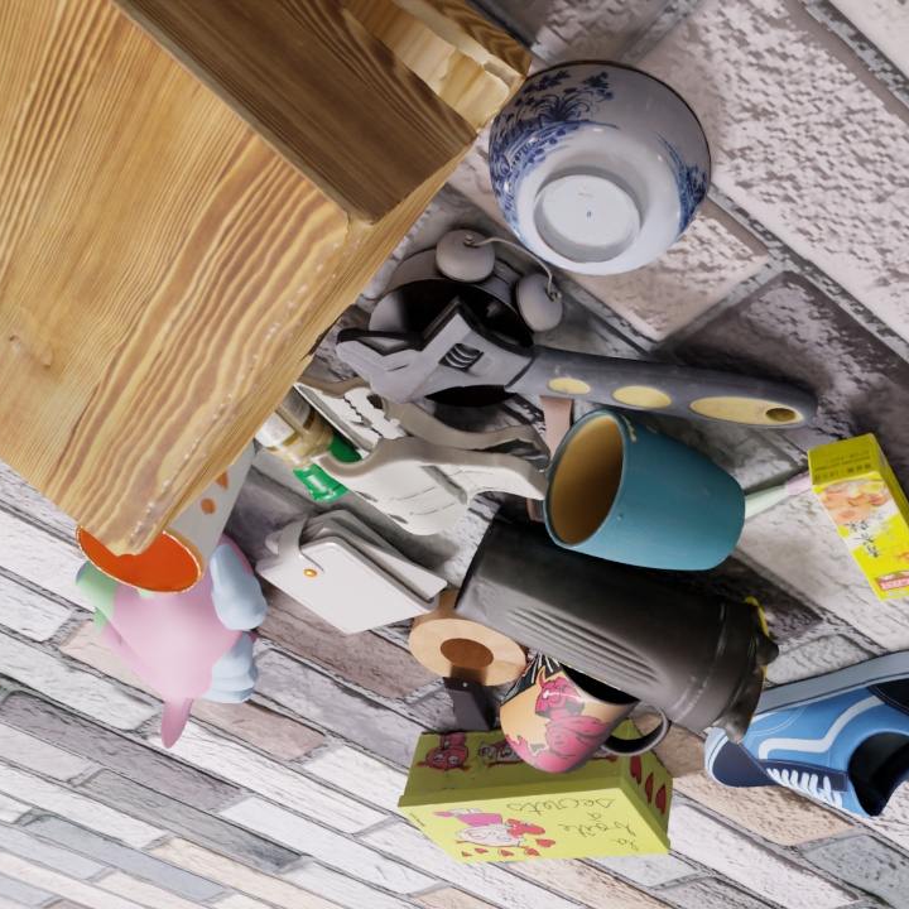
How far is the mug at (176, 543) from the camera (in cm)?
76.2
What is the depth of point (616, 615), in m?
0.759
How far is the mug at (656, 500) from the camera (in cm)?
71.2
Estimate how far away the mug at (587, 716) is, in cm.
87.7
